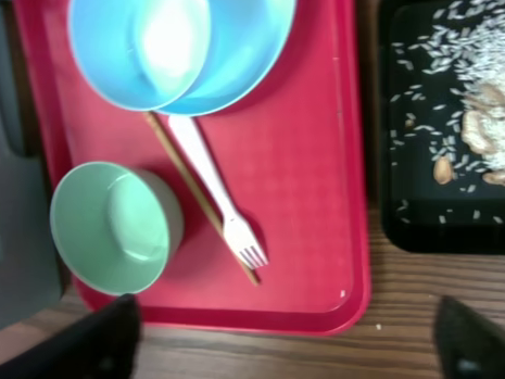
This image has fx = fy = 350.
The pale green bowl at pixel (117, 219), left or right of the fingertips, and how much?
That's 16.7 cm left.
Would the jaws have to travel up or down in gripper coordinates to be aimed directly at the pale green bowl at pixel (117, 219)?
It's down in the gripper's frame.
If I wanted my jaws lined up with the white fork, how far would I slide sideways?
Approximately 4.0 cm left.
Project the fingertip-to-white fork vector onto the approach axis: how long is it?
19.1 cm forward.
